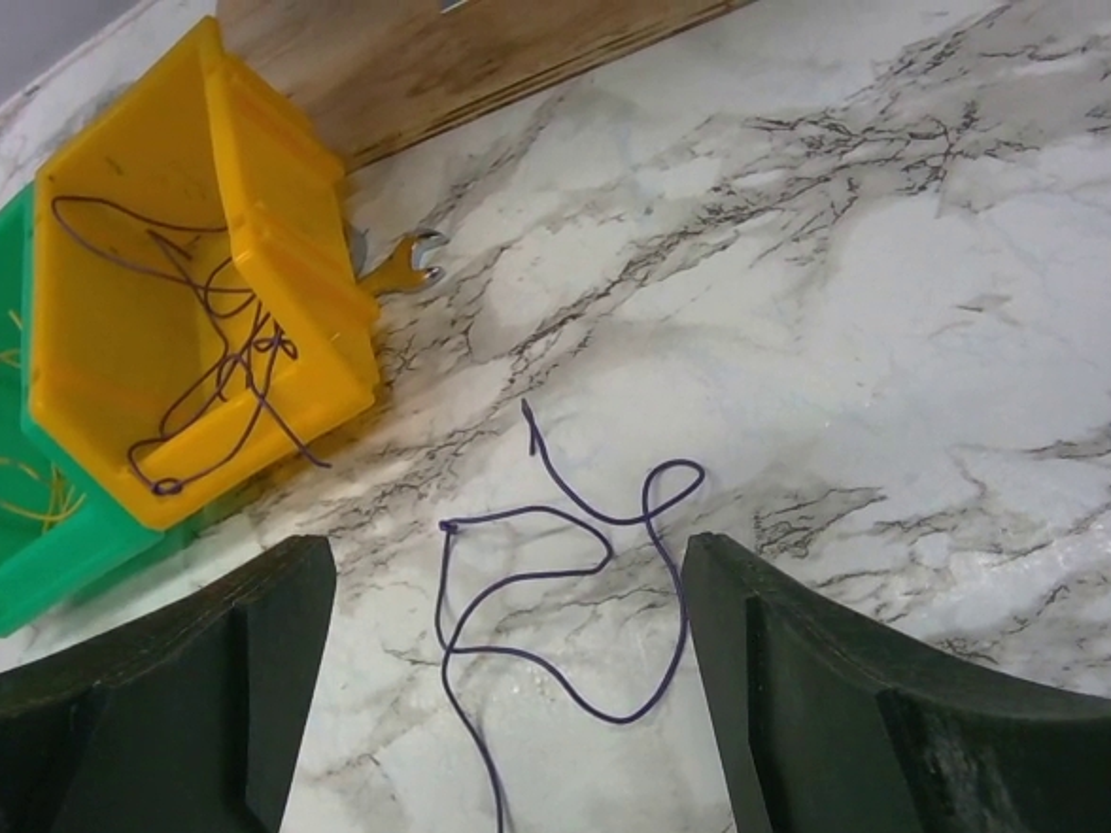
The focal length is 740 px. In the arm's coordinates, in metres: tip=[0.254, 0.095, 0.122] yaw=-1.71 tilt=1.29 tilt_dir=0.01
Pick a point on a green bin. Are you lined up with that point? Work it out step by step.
Green bin: at (4, 567)
Going straight down, the gripper lands at: (672, 628)
Gap right in the image: about -0.292 m
Gap up in the image: about 0.042 m
Image right, in the arm's axes = (cos(yaw), sin(yaw)) = (cos(-1.71), sin(-1.71)) = (-0.139, -0.990)
Image up, in the arm's axes = (-sin(yaw), cos(yaw)) = (0.990, -0.139)
Move = gap right * image right + gap up * image up = -0.292 * (-0.139, -0.990) + 0.042 * (0.990, -0.139) = (0.082, 0.283) m
Target = tip + move = (0.254, 0.095) + (0.082, 0.283) = (0.336, 0.378) m
Distance to move = sqrt(0.082^2 + 0.283^2) = 0.295 m
Lined up (within 0.02 m)? 0.295 >= 0.02, so no
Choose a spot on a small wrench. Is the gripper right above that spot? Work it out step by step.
Small wrench: at (401, 261)
Going straight down, the gripper lands at: (672, 628)
Gap right in the image: about -0.111 m
Gap up in the image: about 0.173 m
Image right, in the arm's axes = (cos(yaw), sin(yaw)) = (cos(-1.71), sin(-1.71)) = (-0.139, -0.990)
Image up, in the arm's axes = (-sin(yaw), cos(yaw)) = (0.990, -0.139)
Move = gap right * image right + gap up * image up = -0.111 * (-0.139, -0.990) + 0.173 * (0.990, -0.139) = (0.187, 0.086) m
Target = tip + move = (0.254, 0.095) + (0.187, 0.086) = (0.441, 0.181) m
Distance to move = sqrt(0.187^2 + 0.086^2) = 0.206 m
Lined up (within 0.02 m)? 0.206 >= 0.02, so no
